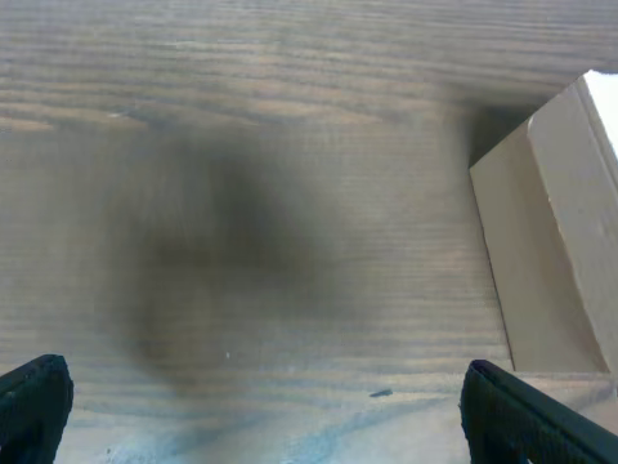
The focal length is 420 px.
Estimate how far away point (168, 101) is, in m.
0.289
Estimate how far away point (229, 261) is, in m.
0.256
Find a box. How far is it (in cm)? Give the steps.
Location: (572, 181)
Edge pixels: (571, 85), (571, 370)
Span in pixels = 370 - 85 = 285 px
Actual span ≈ 13.8 cm
Depth = focal length * actual span / span in pixels = 420 * 13.8 / 285 = 20.3 cm
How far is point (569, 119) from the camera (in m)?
0.199
